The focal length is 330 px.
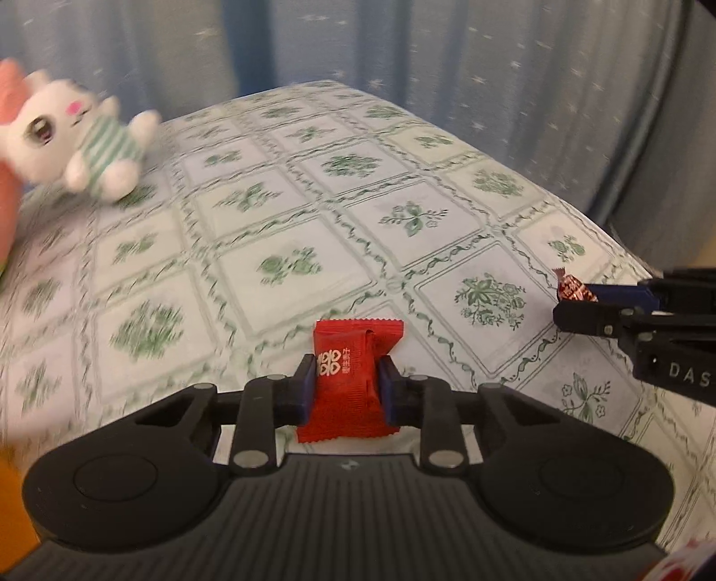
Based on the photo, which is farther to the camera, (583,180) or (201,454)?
(583,180)

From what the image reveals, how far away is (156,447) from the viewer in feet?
0.188

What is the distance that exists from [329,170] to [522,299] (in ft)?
0.621

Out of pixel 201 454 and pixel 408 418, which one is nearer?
pixel 201 454

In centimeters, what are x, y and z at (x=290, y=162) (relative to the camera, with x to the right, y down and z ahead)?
(-5.4, -11.1, 29.2)

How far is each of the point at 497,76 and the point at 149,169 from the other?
2.149 feet

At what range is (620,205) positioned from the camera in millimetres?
818

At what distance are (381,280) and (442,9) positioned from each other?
0.590m

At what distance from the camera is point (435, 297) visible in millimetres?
197

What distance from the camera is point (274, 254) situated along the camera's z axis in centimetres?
21.5

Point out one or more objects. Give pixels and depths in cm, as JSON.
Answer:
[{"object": "red snack packet", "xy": [349, 380], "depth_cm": 13.4}, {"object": "rabbit", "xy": [85, 139], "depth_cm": 21.0}, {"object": "dark red packet", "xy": [571, 288], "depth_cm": 15.7}]

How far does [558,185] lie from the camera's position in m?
0.905

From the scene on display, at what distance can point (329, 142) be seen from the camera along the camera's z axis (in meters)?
0.318

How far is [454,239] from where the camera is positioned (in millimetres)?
227

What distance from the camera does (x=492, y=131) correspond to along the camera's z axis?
0.650 m

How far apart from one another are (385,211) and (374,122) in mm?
168

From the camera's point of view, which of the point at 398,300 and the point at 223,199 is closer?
the point at 398,300

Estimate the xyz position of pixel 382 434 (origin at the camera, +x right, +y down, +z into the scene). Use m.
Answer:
(0.015, 0.065, 0.133)
